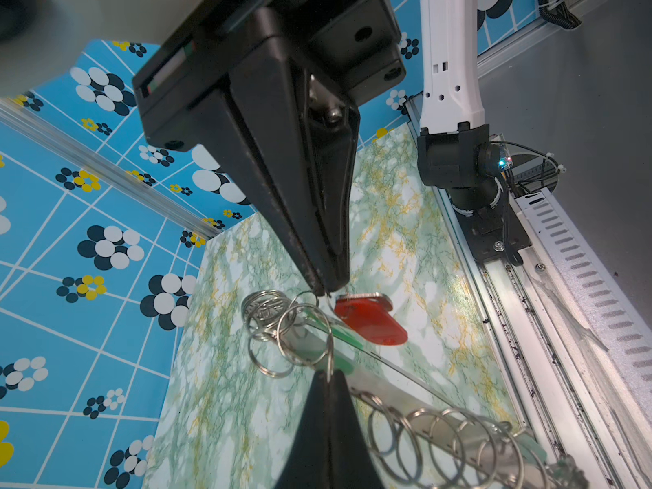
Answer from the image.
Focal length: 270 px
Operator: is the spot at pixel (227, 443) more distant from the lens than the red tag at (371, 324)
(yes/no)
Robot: yes
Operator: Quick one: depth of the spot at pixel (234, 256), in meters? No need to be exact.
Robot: 0.78 m
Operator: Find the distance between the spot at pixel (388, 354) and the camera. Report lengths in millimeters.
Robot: 404 mm
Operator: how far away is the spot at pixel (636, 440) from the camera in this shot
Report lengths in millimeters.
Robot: 248 mm
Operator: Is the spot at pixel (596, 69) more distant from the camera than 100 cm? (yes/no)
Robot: no
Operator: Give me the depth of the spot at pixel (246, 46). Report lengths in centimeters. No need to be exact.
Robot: 8 cm
